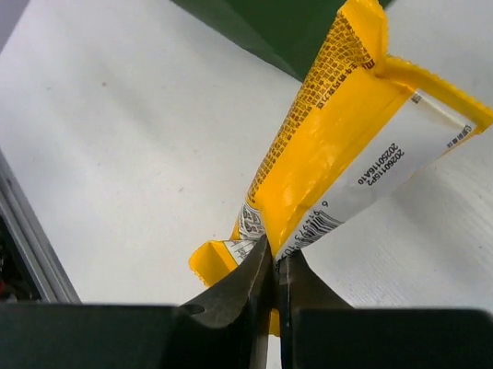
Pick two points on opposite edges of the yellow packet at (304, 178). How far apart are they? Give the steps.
Real size ≈ 10.5 cm
Edge pixels: (204, 280), (416, 65)
Size in the image = √((416 − 204)² + (280 − 65)²) = 302 px
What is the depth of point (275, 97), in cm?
35.1
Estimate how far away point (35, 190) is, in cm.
50.9
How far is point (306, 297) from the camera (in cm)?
8.4
